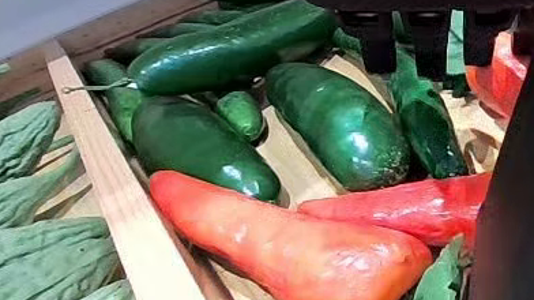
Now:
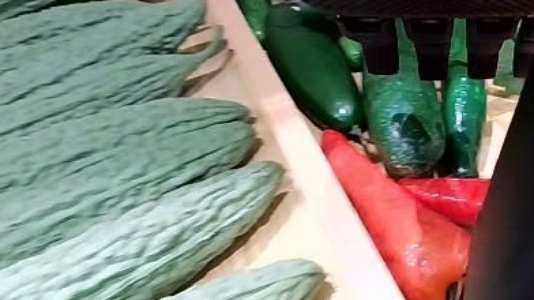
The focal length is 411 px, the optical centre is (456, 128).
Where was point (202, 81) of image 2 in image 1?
[63, 204]
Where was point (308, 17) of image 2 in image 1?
[188, 97]
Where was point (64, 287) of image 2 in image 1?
out of view
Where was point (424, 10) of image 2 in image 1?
on the gripper
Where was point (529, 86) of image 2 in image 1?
on the gripper
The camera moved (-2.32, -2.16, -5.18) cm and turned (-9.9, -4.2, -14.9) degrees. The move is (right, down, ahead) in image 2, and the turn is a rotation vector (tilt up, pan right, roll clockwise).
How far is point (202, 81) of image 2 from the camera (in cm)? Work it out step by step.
In image 1: (63, 204)
Lens distortion: too large to triangulate
Estimated depth ~ 31.2 cm
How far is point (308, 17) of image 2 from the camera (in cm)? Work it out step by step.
In image 1: (188, 97)
Lens distortion: small
Corrected for the turn = (188, 97) rotated by (9.9, 4.2, 14.9) degrees = (245, -37)
Parallax in x = 245 - 308 = -63 px
Pixels from centre = 245 - 456 = -211 px
Depth = (focal length * move right - pixels from centre * move ahead) / parallax = (411 * (-2.32) - (-211) * (-5.18)) / (-63) = (-953.52 - 1092.98) / (-63) = -2046.5 / (-63) = 32.5 cm
